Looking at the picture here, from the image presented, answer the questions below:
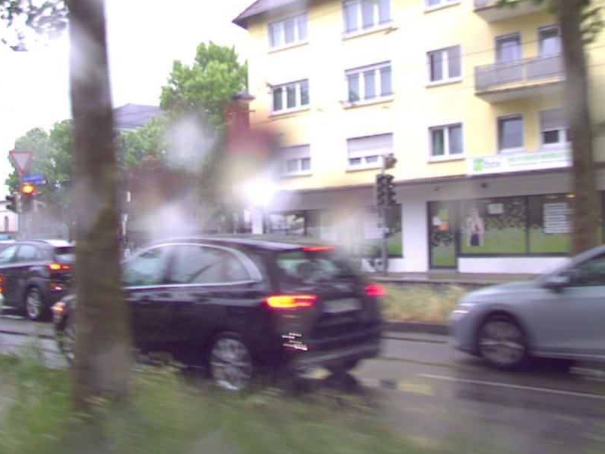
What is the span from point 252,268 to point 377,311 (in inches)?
51.9

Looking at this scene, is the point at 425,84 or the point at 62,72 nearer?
the point at 62,72

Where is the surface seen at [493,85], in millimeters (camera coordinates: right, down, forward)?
(6323, -4547, 25019)

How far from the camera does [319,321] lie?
284 inches

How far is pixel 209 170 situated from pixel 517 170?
22260mm

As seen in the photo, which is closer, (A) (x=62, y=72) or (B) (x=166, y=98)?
(A) (x=62, y=72)

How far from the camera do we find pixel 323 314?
7185mm

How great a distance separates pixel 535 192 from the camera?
25.4 m

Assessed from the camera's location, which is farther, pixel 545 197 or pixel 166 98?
pixel 166 98

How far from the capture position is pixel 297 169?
1283 inches

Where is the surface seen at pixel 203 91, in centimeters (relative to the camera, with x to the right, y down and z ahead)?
(-559, -736, 4228)

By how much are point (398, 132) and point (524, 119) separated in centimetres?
514

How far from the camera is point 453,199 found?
27.5 meters

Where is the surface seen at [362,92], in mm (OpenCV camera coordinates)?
(2445, -5275, 30442)

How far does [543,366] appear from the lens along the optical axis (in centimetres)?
813

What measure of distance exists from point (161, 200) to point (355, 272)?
7168 cm

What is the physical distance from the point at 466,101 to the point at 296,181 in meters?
8.56

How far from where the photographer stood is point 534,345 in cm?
789

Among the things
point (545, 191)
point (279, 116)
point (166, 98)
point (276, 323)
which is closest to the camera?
point (276, 323)

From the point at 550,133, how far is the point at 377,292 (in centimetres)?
1945

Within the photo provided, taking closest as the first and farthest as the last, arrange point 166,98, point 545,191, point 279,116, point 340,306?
point 340,306, point 545,191, point 279,116, point 166,98

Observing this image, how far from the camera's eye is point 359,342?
283 inches

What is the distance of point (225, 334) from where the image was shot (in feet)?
23.8
